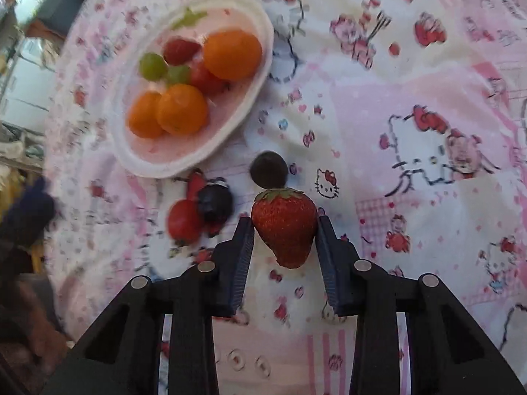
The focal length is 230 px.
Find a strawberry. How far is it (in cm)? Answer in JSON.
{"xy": [285, 227], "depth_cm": 10.8}
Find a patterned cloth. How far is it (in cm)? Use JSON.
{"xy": [424, 111], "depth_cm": 12.2}
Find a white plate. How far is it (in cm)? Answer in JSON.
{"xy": [249, 104], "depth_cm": 14.8}
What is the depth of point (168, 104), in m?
0.16
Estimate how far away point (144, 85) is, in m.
0.22
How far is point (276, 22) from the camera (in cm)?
17.0
